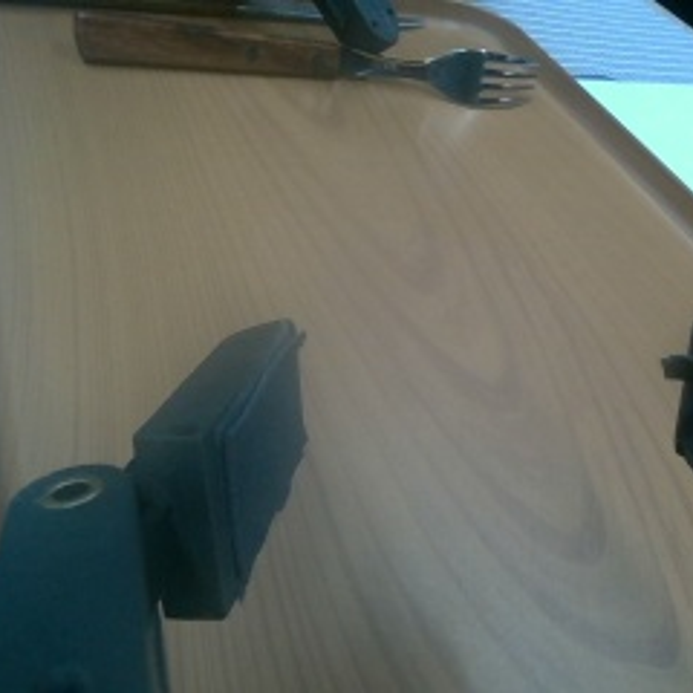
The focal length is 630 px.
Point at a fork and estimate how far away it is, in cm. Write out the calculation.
Pixel: (480, 79)
Opposite edges: (77, 33), (533, 84)
Size in the image = sqrt((533 - 77)^2 + (84 - 33)^2) = 459 px
True size: about 20.8 cm
Distance from the camera = focal length * true size / size in the image = 630 * 20.8 / 459 = 28.5 cm
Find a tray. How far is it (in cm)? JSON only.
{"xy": [489, 258], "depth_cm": 22.2}
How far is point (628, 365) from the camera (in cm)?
20.6
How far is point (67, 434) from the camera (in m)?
0.137
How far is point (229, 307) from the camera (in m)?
0.174
